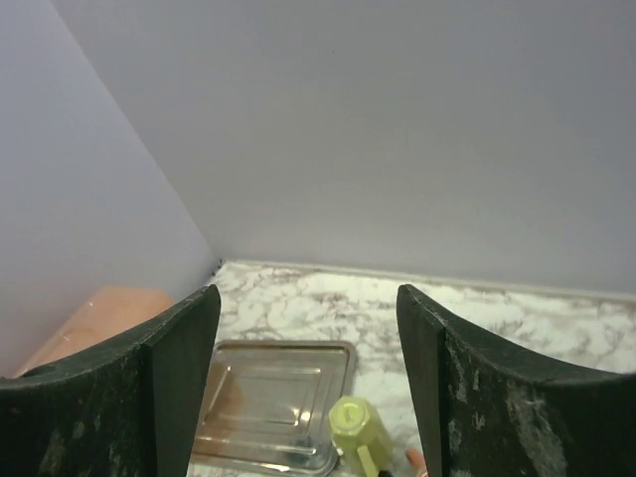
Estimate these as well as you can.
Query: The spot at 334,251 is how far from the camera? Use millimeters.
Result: 955 millimeters
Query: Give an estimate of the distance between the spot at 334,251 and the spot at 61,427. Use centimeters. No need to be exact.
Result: 90 centimeters
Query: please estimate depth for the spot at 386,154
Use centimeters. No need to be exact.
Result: 72 centimeters
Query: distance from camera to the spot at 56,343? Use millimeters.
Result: 736 millimeters
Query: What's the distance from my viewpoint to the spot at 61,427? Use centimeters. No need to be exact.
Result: 6 centimeters
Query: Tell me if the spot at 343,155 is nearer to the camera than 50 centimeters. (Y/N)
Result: N
